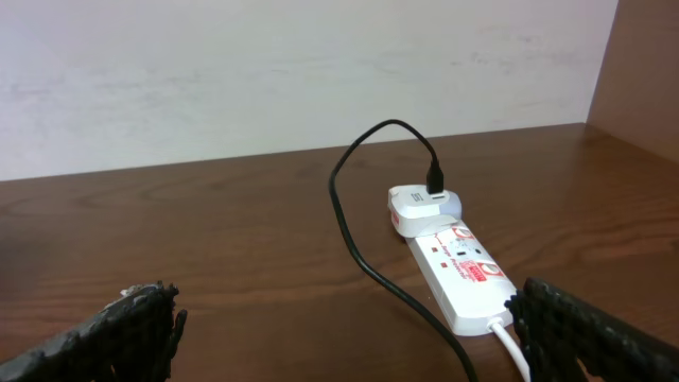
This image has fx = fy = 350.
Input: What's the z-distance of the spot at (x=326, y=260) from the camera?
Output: 37.4 cm
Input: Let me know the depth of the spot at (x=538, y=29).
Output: 58.1 cm
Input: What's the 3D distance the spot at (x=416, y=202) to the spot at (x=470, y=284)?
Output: 9.7 cm
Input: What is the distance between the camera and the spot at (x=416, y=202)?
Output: 35.5 cm
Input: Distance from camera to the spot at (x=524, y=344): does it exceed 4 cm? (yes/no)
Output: yes
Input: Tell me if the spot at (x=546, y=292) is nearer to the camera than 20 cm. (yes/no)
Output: yes
